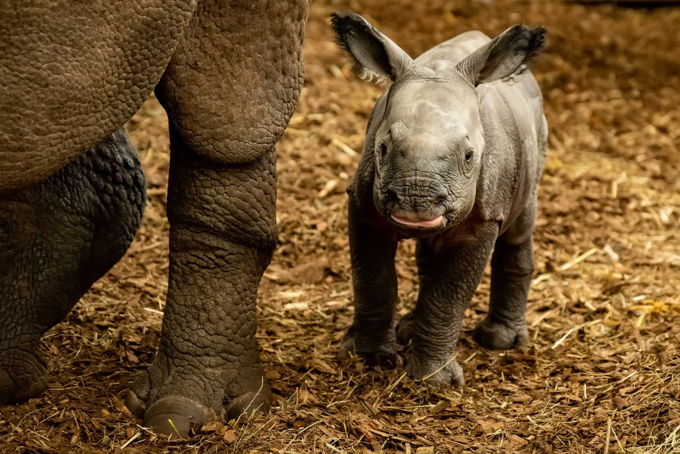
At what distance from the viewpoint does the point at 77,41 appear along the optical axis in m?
6.07

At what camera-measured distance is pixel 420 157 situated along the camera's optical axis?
24.1ft

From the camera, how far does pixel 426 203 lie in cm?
732

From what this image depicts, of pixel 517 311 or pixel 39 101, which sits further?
pixel 517 311

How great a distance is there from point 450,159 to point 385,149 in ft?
1.25

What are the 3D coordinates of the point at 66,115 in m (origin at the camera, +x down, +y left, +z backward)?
(-0.39, 0.95, -6.25)

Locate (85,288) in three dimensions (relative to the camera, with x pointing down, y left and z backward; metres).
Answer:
(0.30, 1.23, -8.70)

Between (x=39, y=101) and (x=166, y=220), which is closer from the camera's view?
(x=39, y=101)

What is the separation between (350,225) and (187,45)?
8.22ft

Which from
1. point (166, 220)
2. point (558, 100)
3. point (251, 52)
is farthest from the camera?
point (558, 100)

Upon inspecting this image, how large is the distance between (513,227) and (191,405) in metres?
2.87

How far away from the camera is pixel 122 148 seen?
29.1 feet

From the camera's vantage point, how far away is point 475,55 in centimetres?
811

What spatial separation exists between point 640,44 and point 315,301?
41.2 feet

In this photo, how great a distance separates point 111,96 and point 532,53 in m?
2.37

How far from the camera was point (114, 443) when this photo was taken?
25.2 ft

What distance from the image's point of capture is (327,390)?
9.16 meters

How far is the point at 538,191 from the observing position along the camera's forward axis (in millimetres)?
15320

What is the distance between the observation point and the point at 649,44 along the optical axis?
23.3 meters

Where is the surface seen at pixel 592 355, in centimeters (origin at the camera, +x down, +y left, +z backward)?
(74, -145, -1033)

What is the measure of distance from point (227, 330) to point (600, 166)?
9.10 m

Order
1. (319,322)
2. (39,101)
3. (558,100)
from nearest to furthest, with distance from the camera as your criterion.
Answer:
(39,101), (319,322), (558,100)

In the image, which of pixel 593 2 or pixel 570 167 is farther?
pixel 593 2
